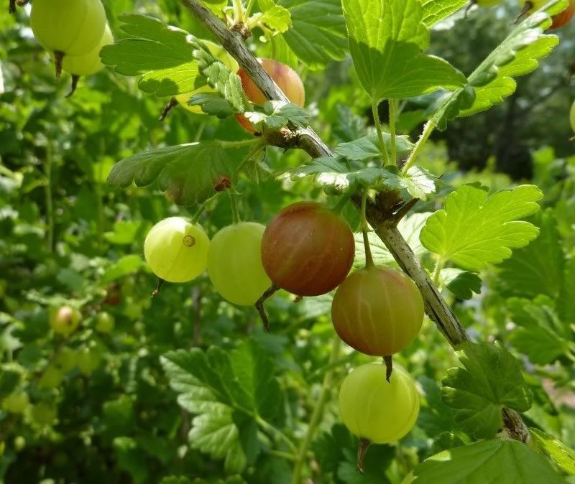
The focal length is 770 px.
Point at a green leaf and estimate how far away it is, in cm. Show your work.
Location: (486, 466)
Opposite edges: (413, 470), (548, 464)
Apparent size = √((548 - 413)² + (470 - 464)²) = 135 px
True size ≈ 2.4 cm
Depth = focal length · true size / apparent size = 770 · 2.4 / 135 = 13.7 cm
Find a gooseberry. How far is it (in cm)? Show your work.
Location: (307, 249)
Opposite edges: (297, 294), (319, 203)
Apparent size = √((319 - 297)² + (294 - 203)²) = 94 px
True size ≈ 1.7 cm
Depth = focal length · true size / apparent size = 770 · 1.7 / 94 = 13.9 cm
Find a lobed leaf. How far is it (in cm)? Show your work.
Location: (481, 225)
Opposite edges: (422, 243), (537, 207)
Apparent size = √((537 - 422)² + (243 - 207)²) = 121 px
True size ≈ 2.5 cm
Depth = focal length · true size / apparent size = 770 · 2.5 / 121 = 15.9 cm
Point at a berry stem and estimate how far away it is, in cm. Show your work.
Location: (365, 232)
Opposite edges: (364, 189), (369, 268)
Apparent size = √((369 - 364)² + (268 - 189)²) = 79 px
True size ≈ 1.5 cm
Depth = focal length · true size / apparent size = 770 · 1.5 / 79 = 14.6 cm
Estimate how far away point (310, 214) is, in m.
0.139
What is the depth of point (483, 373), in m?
0.145
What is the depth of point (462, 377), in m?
0.146
